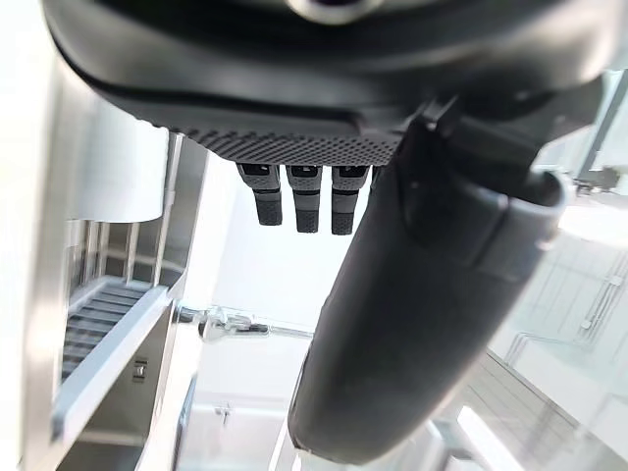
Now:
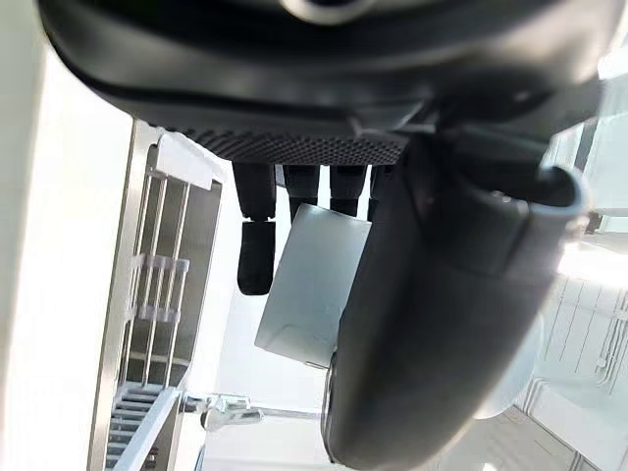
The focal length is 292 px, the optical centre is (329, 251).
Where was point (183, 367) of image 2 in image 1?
[177, 273]
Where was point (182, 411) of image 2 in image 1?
[175, 321]
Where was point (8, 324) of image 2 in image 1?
out of view
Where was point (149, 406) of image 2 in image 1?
[132, 303]
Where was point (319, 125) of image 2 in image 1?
on the gripper
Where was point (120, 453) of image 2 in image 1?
[94, 343]
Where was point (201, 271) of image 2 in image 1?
[195, 165]
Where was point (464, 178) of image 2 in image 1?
on the gripper
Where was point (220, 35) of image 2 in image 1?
on the gripper
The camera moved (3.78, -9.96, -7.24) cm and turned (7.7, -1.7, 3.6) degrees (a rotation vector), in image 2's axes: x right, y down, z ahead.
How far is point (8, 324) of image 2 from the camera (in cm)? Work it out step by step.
Same point in image 1: out of view, so can't triangulate
Depth ≈ 13.1 cm
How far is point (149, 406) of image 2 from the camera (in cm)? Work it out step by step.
Same point in image 1: (132, 303)
Lens distortion: small
With the camera's turn undone = (132, 303) rotated by (-7.7, 1.7, -3.6) degrees = (142, 356)
Disparity in y = 356 − 406 = -50 px
Pixels from centre = 356 − 251 = 105 px
Depth = (focal length × move down − pixels from centre × move ahead) / disparity = (292 × (-9.96) − 105 × (-7.24)) / (-50) = (-2908.32 − (-760.2)) / (-50) = -2148.12 / (-50) = 43.0 cm
